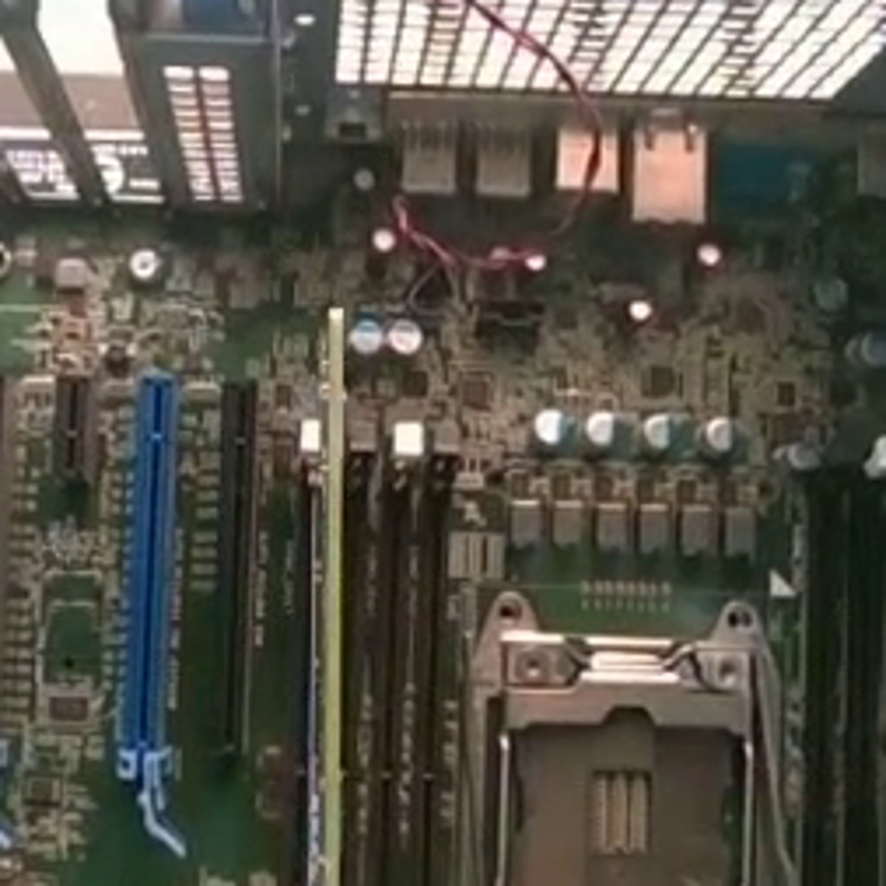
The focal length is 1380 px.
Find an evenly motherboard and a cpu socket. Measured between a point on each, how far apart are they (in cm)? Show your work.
Evenly motherboard: at (471, 611), depth ≈ 33.6 cm
Cpu socket: at (621, 768), depth ≈ 33.2 cm
Offset across the image ≈ 5.2 cm
Depth offset = 33.6 − 33.2 = 0.4 cm
Straight-line distance = √(offset across the image² + depth offset²) = √(5.2² + 0.4²) = 5.2 cm
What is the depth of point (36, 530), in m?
0.342
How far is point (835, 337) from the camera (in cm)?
34.1
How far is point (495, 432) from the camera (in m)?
0.341
